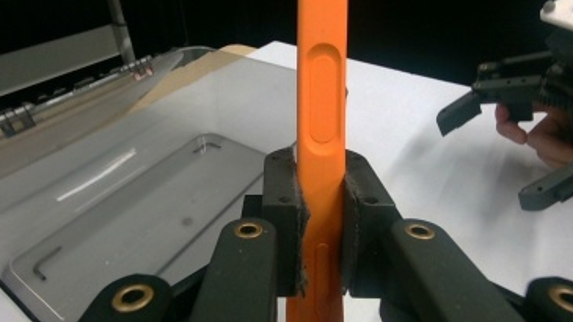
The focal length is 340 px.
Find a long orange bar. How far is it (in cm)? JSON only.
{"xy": [316, 308], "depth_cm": 9.0}
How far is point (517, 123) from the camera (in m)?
0.305
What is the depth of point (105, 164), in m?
0.299
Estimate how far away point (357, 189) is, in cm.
8.4
